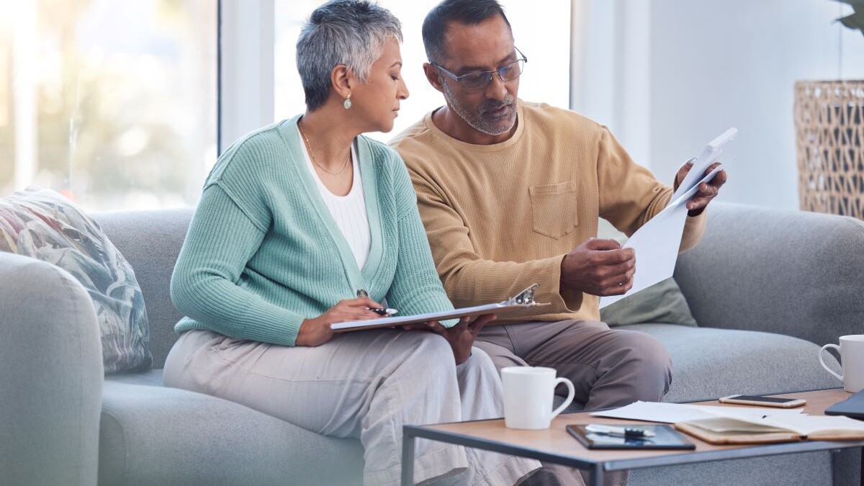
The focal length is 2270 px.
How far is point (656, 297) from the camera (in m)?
4.828
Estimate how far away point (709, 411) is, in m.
3.599
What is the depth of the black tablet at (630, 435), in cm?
338.1
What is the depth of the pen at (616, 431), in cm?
342.5
